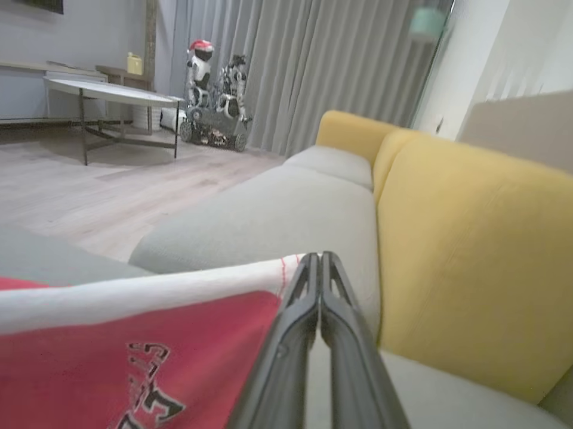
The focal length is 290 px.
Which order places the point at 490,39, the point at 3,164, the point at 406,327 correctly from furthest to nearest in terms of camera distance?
the point at 3,164 → the point at 490,39 → the point at 406,327

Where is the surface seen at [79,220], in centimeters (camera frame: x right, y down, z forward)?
(-88.0, 3.0, 133.6)

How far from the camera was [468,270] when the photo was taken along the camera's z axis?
426mm

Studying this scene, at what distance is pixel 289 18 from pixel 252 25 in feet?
1.440

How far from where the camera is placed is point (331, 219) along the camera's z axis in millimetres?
914

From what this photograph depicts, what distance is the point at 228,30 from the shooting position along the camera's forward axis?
3.596 metres

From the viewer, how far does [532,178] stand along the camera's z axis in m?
0.407

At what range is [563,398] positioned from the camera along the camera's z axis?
0.430m

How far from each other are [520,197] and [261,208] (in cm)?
62.6

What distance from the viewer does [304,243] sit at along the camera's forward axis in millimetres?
711

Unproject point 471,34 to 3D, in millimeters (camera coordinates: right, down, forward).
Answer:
(1218, -1191, 1886)

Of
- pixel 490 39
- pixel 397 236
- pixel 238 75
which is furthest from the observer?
pixel 238 75

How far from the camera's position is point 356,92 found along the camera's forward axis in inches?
135.16

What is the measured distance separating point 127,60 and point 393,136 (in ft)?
9.075

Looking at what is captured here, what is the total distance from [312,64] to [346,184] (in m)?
2.568

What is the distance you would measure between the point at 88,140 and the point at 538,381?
2.990 metres

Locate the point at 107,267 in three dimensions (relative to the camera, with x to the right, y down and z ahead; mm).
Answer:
(-284, 85, 489)

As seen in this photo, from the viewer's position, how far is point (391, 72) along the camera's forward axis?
327.8 centimetres

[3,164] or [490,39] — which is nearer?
[490,39]

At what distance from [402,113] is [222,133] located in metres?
2.038

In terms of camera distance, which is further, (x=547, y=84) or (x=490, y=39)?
(x=490, y=39)

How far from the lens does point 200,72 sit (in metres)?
3.515

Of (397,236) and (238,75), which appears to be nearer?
(397,236)
